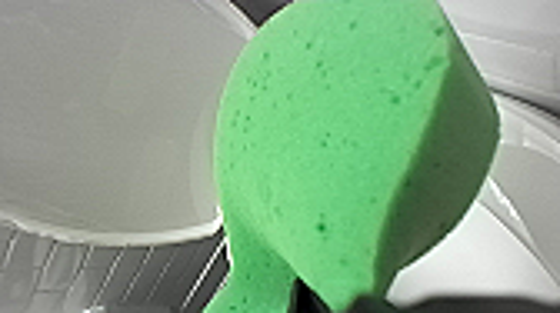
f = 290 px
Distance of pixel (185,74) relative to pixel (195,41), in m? 0.043 m.
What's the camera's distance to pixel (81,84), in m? 0.324 m.
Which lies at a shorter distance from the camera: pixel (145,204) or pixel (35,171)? Pixel (35,171).
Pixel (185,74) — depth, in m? 0.369 m.
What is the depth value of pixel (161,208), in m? 0.410 m.
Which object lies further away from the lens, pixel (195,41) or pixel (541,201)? Pixel (195,41).
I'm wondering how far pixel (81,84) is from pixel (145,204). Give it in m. 0.168 m.
